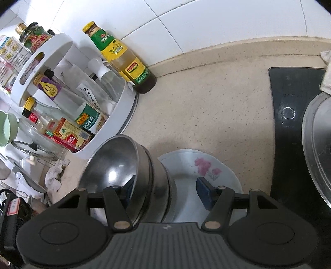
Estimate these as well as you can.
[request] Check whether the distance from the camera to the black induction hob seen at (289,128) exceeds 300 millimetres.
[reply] No
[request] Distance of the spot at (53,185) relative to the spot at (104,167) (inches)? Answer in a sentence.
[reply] The Euclidean distance from the spot at (104,167) to the spot at (53,185) measures 21.8 inches.
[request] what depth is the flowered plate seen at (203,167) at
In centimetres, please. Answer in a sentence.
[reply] Measured from the camera, the flowered plate seen at (203,167) is 18.2 centimetres away.
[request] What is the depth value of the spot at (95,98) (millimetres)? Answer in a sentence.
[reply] The estimated depth of the spot at (95,98) from the camera is 384 millimetres.
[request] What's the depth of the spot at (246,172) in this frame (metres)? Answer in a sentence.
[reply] The spot at (246,172) appears at a camera distance of 0.186 metres.
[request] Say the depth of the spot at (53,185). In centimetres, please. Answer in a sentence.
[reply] The distance from the camera to the spot at (53,185) is 51.1 centimetres.
